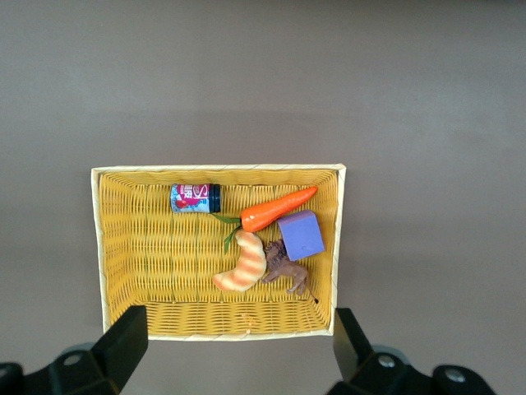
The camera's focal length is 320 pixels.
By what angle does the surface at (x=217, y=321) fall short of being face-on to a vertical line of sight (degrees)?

About 63 degrees

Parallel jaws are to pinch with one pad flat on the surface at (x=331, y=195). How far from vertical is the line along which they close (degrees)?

About 68 degrees

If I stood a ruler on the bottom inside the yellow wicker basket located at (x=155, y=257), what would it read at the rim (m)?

About 0.063m

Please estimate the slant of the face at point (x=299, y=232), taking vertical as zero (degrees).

About 83 degrees

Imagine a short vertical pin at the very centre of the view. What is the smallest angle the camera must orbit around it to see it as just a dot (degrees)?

About 9 degrees

